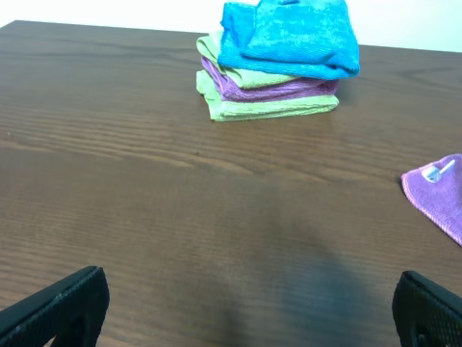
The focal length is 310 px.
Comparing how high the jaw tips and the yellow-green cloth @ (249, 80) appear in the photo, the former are lower.
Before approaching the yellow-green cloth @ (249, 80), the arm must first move 0.1 centimetres right and 1.5 centimetres up.
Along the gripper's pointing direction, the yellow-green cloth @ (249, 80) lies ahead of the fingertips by 27.1 centimetres.
